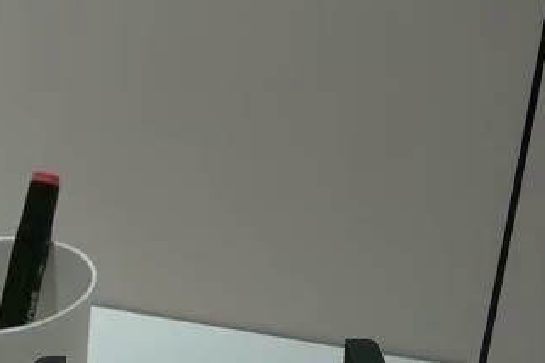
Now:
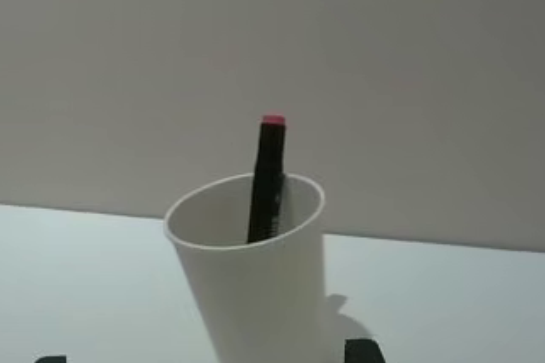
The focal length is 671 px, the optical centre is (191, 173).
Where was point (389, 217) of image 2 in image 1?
[158, 294]
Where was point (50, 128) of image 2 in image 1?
out of view
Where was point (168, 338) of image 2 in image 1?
out of view
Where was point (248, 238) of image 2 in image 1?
out of view
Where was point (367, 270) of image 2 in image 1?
[130, 352]
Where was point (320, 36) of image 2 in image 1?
[106, 92]
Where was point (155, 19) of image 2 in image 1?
out of view
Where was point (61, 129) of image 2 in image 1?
out of view
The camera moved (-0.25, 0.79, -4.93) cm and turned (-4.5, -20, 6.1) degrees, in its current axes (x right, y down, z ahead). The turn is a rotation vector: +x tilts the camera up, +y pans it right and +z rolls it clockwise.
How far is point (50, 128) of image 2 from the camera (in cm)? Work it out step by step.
Match in image 1: out of view, so can't triangulate
Estimated depth ~ 66.1 cm
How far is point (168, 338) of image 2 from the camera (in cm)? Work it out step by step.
Match in image 1: out of view, so can't triangulate
Estimated depth ~ 46.9 cm
